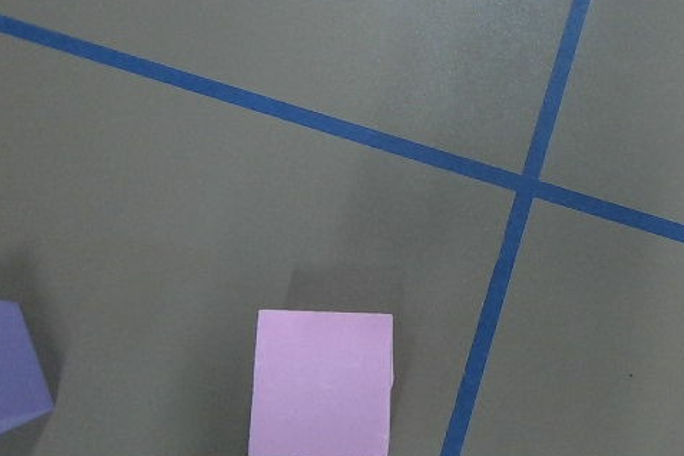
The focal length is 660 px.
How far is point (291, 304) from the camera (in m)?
0.360
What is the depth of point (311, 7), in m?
0.397
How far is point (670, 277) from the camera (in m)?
0.371
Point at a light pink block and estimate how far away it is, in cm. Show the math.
Location: (321, 363)
Endpoints: (255, 383), (391, 388)
Span in pixels = sqrt((391 - 255)^2 + (388 - 383)^2) = 136 px
Physical span: about 6.0 cm
Distance = focal length * physical span / span in pixels = 660 * 6.0 / 136 = 29.1 cm
